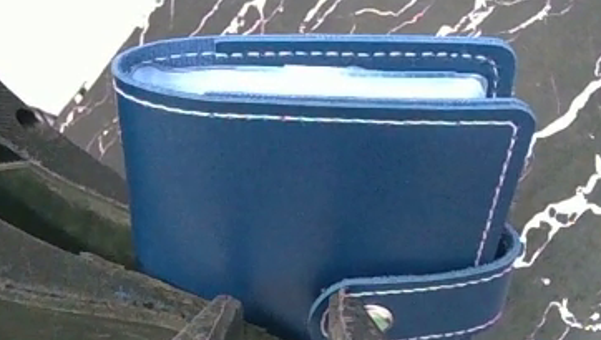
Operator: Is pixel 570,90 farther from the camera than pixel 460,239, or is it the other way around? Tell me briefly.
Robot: Pixel 570,90.
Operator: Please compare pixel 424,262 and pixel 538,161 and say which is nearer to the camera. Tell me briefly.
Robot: pixel 424,262
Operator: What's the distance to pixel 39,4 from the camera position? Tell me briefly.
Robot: Looks like 0.629 m.
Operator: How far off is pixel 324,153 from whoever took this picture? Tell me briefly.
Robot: Depth: 0.130 m.
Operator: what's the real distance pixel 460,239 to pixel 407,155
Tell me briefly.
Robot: ~0.024 m
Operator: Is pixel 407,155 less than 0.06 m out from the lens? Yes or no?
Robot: no
